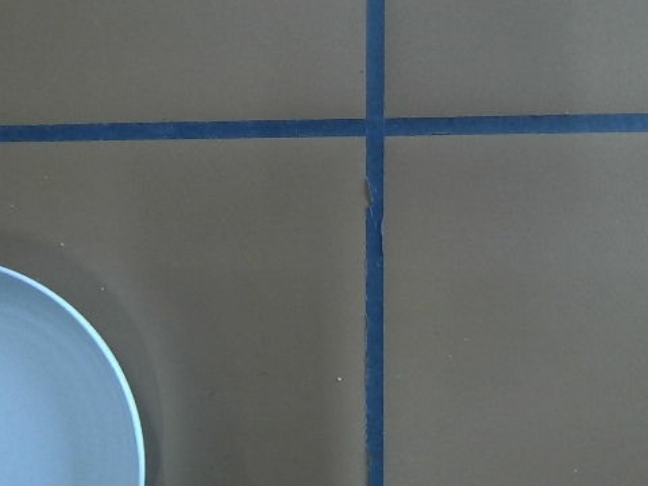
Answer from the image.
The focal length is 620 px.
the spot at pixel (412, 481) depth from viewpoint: 351 millimeters
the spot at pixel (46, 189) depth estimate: 372 millimeters
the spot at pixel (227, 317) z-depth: 361 millimeters
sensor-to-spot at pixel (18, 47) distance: 372 millimeters
